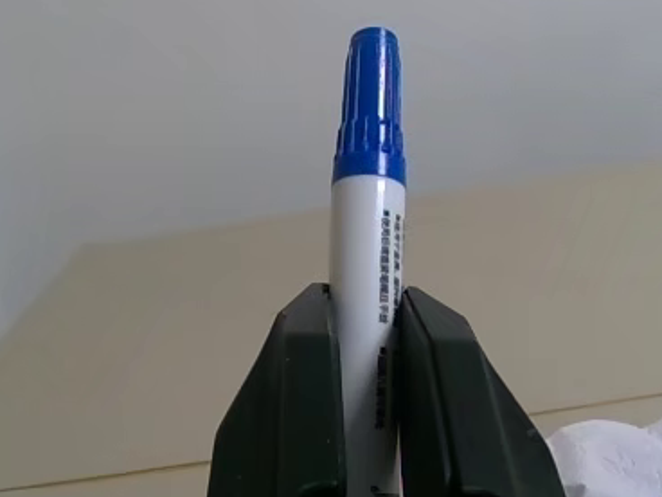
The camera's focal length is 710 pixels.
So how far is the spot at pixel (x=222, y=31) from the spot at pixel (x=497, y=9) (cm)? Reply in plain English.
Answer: Somewhere around 33.1 cm.
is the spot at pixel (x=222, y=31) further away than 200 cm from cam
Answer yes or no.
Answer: No.
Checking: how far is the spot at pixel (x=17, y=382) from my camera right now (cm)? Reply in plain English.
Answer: The spot at pixel (x=17, y=382) sits about 51.3 cm away.
